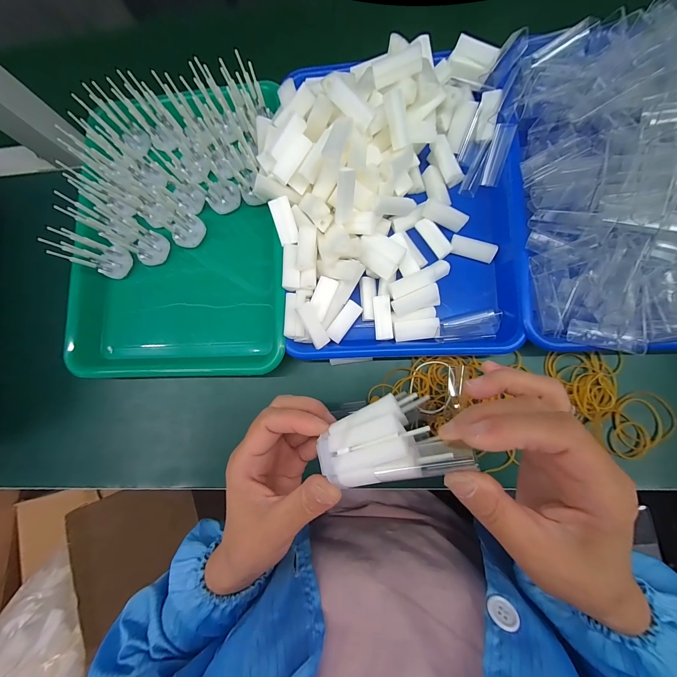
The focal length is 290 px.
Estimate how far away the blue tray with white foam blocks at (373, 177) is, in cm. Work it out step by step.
Opposite edges: (392, 33), (392, 356)
Real size ≈ 32.4 cm
Apparent size = 356 - 33 = 323 px
Depth = focal length × real size / apparent size = 290 × 32.4 / 323 = 29.1 cm
